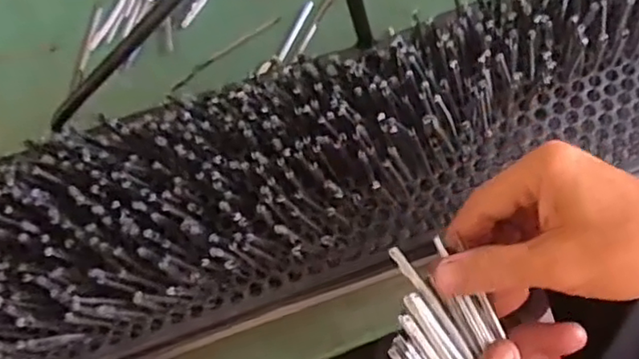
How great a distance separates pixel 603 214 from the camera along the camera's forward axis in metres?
0.244

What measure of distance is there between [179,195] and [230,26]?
22.2 cm

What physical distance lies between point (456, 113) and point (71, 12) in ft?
1.306

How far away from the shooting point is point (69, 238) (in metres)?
0.369

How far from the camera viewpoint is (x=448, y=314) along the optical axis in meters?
0.294

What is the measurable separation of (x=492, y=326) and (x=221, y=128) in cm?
18.3

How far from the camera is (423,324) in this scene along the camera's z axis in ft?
0.960

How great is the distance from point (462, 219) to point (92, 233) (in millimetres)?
200

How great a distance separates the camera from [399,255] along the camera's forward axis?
0.306m

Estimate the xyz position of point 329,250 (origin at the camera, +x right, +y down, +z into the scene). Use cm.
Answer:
(0.8, 4.2, 37.5)

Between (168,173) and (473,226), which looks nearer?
(473,226)

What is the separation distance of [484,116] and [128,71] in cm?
30.5

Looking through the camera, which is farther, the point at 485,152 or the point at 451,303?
the point at 485,152

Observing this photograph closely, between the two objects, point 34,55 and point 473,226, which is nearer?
point 473,226

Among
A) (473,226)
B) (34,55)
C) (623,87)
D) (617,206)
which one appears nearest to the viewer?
(617,206)

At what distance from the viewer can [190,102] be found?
0.377 metres

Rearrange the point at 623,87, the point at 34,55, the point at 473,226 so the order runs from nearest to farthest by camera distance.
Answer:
the point at 473,226 < the point at 623,87 < the point at 34,55

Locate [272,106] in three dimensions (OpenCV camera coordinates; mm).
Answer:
(-24, -41, 360)

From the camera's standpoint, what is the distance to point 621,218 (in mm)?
240

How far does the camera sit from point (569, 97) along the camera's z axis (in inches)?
14.33

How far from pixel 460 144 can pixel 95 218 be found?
20.7cm

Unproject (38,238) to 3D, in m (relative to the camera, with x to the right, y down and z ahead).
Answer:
(-0.144, 0.031, 0.372)

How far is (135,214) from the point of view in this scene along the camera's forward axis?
0.363 m
